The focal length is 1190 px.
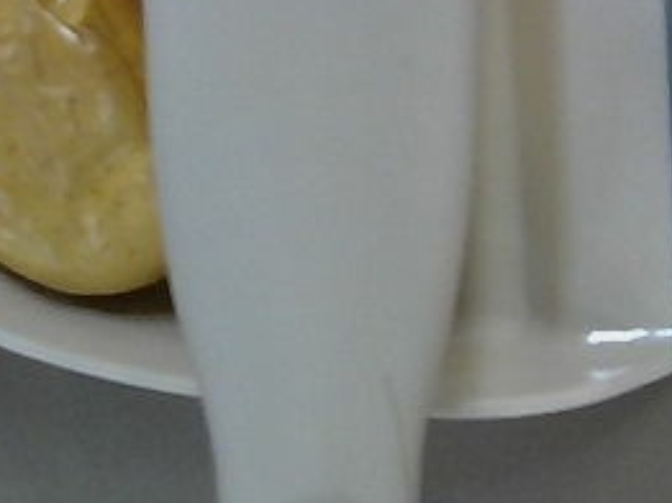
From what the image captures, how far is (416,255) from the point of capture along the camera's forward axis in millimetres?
120

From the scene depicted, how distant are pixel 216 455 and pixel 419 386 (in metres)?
0.022

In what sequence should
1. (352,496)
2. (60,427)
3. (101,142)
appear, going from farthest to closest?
(60,427), (101,142), (352,496)

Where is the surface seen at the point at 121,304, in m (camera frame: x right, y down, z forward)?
(-0.040, 0.010, 0.219)

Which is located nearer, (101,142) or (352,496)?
(352,496)

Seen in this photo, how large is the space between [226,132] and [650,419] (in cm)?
12.3

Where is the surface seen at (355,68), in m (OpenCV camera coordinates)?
(0.002, -0.018, 0.116)

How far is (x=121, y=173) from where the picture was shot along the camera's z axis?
202 millimetres

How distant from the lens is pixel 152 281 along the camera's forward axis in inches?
8.41

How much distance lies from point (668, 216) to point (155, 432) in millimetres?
117

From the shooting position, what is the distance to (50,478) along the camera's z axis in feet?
0.892

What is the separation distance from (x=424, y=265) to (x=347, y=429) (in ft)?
0.060

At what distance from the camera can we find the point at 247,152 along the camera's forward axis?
0.383 feet

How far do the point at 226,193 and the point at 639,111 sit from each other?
11.0 cm

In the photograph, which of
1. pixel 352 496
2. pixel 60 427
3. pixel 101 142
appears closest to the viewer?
pixel 352 496

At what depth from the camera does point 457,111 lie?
123 mm

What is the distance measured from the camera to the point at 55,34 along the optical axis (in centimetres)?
20.1

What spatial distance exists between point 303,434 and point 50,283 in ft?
0.348

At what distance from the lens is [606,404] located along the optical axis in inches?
8.54

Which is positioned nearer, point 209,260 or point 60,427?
point 209,260

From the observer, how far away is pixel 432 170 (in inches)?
4.75

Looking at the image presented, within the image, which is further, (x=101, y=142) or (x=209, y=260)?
(x=101, y=142)

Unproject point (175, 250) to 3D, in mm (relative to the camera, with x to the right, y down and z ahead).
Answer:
(-17, 0, 123)
